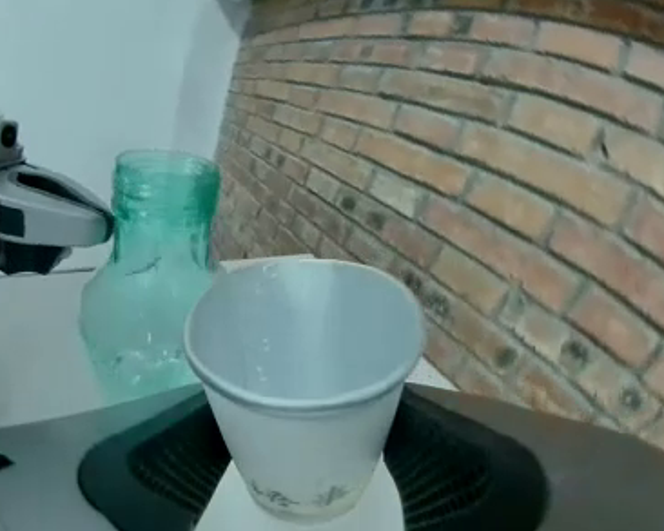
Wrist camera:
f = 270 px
> Is the separation between the jar at x=149, y=281 and the camera under 0.24 metres? (yes/no)
Yes
> Give me the depth of point x=450, y=44. I need it in meters.
0.331
> Need depth of point x=430, y=104 from the camera. I need it in meters.
0.374
> Estimate the distance from the camera to point x=439, y=136. I need it in meters.
0.372
